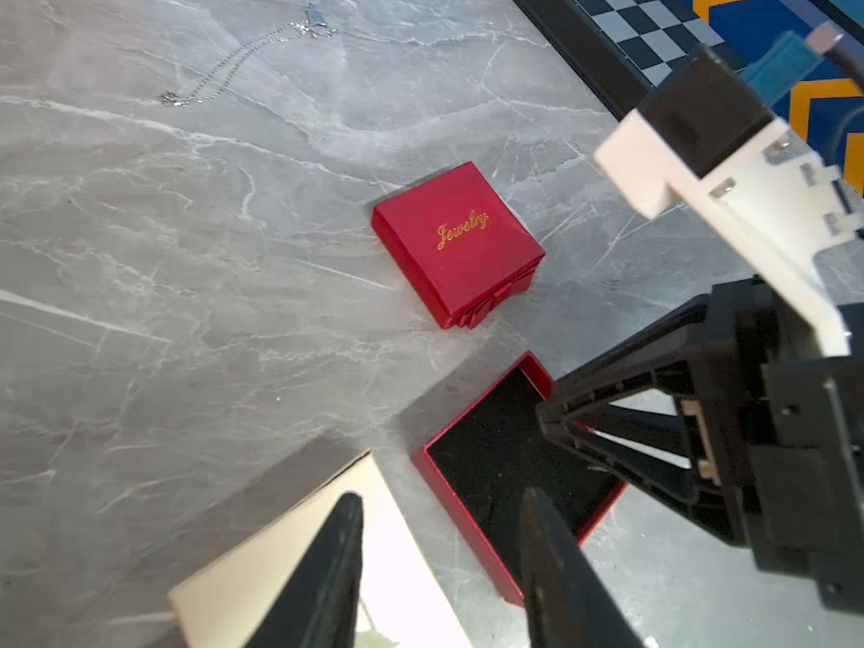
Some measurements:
The small red box at <465, 251> measures 9 cm across.
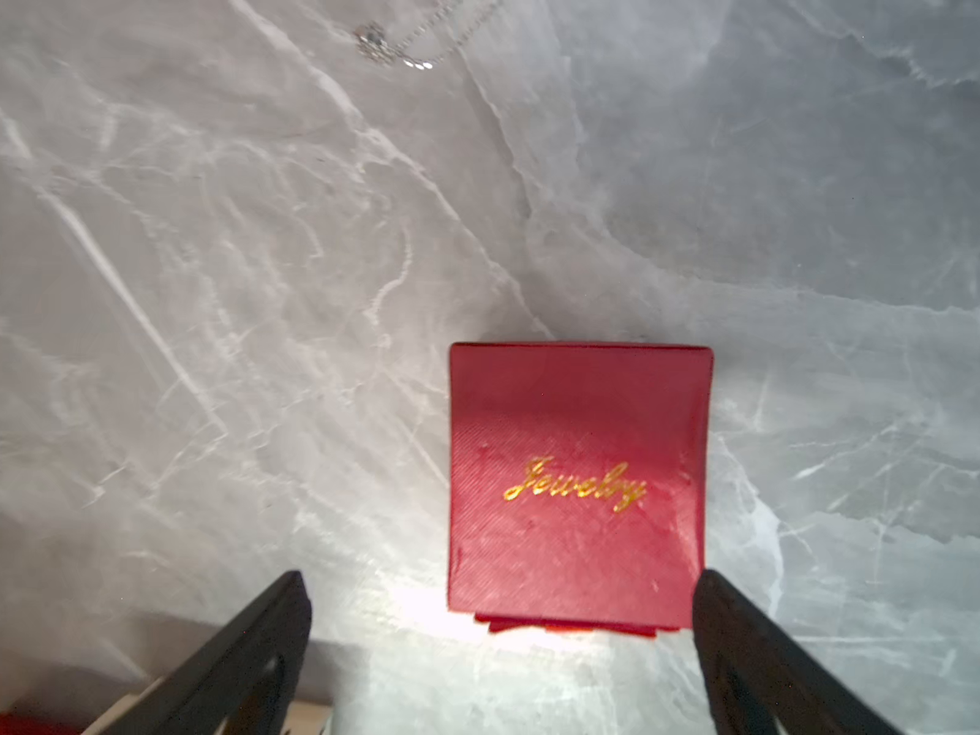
The red jewelry box at <579, 422> measures 8 cm across.
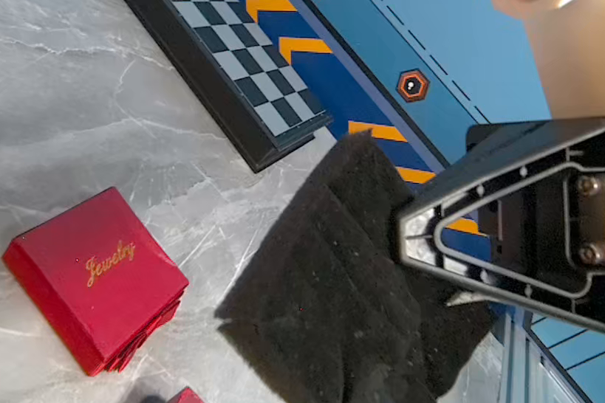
The red box at <98, 273> measures 8 cm across.
